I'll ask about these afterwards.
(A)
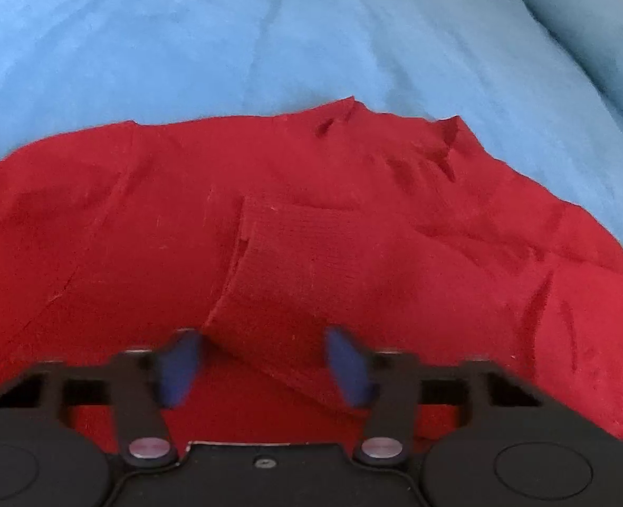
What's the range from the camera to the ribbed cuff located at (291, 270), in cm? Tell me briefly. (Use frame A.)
The depth is 15.7 cm.
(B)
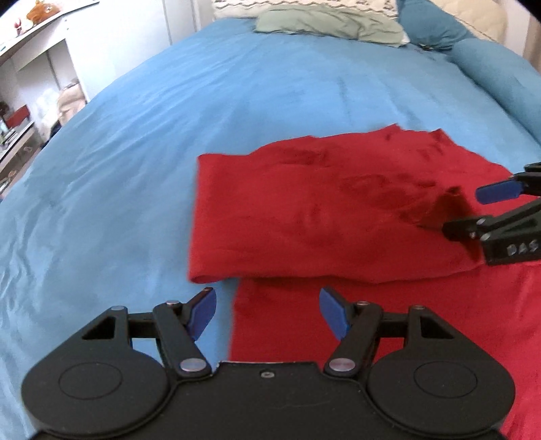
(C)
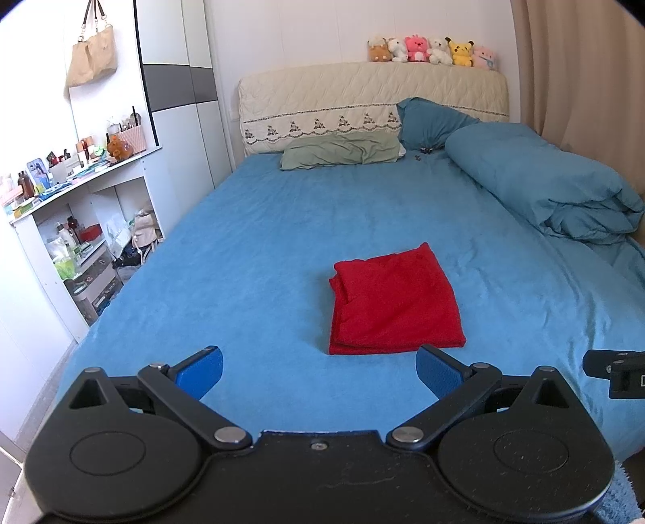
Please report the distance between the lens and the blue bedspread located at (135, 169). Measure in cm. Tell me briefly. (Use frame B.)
Estimated at 27.6 cm.
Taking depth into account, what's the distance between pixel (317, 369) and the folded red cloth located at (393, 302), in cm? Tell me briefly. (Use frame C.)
18.4 cm
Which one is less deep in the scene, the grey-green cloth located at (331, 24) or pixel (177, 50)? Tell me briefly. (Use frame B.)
Pixel (177, 50), I think.
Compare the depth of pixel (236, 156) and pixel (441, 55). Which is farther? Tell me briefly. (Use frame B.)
Pixel (441, 55) is further.
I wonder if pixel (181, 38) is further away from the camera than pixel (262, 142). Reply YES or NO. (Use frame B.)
YES.
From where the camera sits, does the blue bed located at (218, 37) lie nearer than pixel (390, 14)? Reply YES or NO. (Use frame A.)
YES.
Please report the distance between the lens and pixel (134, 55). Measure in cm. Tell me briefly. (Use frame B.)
About 70.9 cm.
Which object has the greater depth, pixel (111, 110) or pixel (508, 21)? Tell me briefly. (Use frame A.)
Pixel (508, 21), I'd say.
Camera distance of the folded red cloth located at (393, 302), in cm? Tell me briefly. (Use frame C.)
Approximately 52.0 cm.
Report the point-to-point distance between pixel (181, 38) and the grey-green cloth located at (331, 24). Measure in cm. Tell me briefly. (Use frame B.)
That's roughly 82.4 cm.
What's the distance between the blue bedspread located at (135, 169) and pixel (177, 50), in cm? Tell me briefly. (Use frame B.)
Just about 61.7 cm.
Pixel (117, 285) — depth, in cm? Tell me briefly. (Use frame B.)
19.0 cm.
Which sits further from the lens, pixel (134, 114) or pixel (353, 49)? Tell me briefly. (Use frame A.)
It would be pixel (353, 49).
